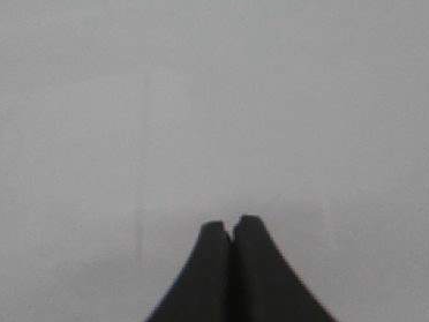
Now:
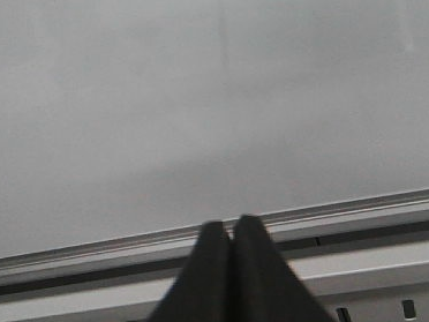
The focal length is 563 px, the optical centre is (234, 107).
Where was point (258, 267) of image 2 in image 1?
on the gripper
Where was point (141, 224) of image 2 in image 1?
out of view
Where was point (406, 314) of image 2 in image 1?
out of view
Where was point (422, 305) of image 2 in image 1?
out of view
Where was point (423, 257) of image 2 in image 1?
out of view
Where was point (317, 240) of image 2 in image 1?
out of view
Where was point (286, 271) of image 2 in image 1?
on the gripper
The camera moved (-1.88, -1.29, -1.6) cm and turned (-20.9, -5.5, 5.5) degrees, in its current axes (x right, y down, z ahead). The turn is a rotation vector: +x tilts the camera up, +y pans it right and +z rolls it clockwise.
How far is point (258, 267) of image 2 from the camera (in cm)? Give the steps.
Same point in image 1: it moves with the camera, so can't triangulate
Estimated depth ~ 9.1 cm
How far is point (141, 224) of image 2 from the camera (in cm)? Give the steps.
Same point in image 1: out of view, so can't triangulate
Estimated depth ~ 32.3 cm
